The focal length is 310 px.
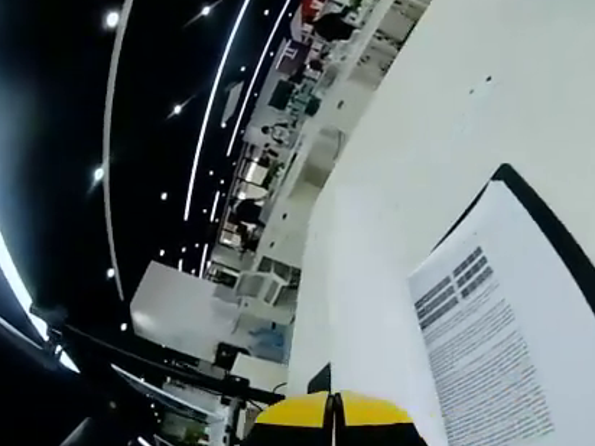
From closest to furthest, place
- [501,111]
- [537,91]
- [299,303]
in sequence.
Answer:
1. [537,91]
2. [501,111]
3. [299,303]

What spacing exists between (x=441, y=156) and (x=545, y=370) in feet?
0.988

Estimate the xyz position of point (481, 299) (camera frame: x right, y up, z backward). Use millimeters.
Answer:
(141, -56, -198)

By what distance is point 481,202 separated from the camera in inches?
9.58

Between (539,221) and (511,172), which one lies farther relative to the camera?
(511,172)

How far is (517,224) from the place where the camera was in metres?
0.189

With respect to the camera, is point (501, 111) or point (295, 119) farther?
point (295, 119)

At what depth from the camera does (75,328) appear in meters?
0.601

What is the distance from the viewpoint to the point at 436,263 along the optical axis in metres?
0.275

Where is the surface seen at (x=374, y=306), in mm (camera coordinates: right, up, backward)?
(103, -111, -388)

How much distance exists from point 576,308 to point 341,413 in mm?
148

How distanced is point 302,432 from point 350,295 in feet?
1.403

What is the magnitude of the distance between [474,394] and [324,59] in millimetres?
4309

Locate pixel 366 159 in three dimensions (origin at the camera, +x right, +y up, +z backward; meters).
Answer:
(0.160, 0.154, -0.704)

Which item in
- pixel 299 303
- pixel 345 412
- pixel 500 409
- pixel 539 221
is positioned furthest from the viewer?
pixel 299 303

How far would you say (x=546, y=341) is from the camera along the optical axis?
125 millimetres

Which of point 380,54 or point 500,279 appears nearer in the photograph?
point 500,279

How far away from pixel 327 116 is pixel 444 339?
2288 mm

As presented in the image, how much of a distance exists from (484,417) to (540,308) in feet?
0.270

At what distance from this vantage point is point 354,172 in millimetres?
759

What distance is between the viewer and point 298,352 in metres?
0.654

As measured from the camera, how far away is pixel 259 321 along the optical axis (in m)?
3.907

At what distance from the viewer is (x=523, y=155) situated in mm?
210
